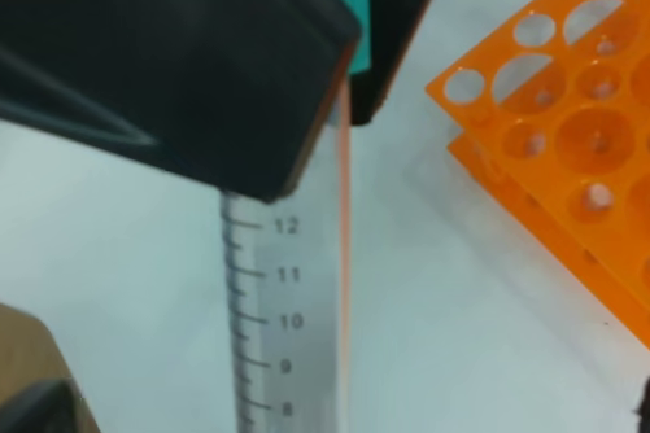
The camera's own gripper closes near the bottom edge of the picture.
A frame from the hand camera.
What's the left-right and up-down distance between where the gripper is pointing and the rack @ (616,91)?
11.0 cm right, then 0.8 cm up
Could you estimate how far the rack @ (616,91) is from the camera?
30.0 cm
